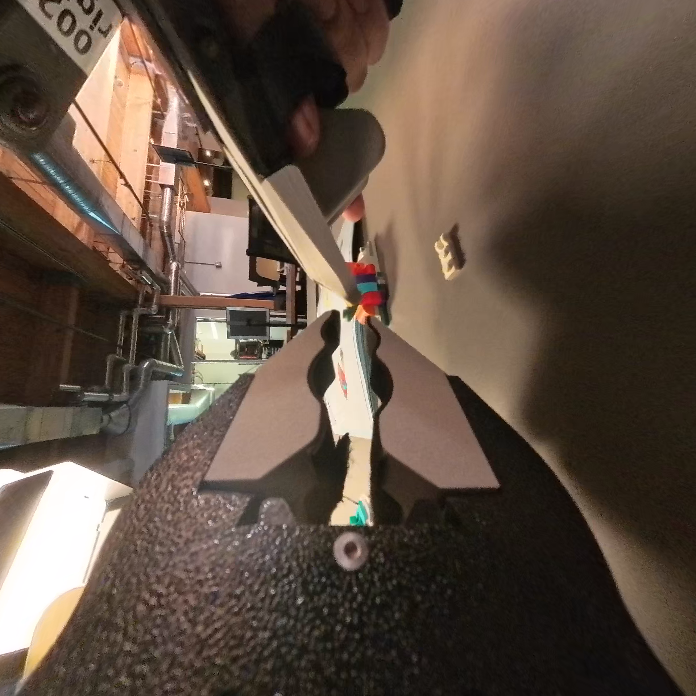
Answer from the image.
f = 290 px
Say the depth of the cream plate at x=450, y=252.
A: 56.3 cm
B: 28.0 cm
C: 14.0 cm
C: 14.0 cm

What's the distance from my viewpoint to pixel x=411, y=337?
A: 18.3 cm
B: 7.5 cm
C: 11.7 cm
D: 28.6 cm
A: 18.3 cm

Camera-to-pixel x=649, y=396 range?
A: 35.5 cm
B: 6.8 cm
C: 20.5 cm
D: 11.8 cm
B: 6.8 cm

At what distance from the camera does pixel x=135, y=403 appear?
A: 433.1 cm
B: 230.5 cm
A: 433.1 cm

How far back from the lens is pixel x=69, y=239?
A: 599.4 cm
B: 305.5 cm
B: 305.5 cm

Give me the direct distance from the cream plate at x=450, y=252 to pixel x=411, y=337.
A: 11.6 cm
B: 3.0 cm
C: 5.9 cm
C: 5.9 cm

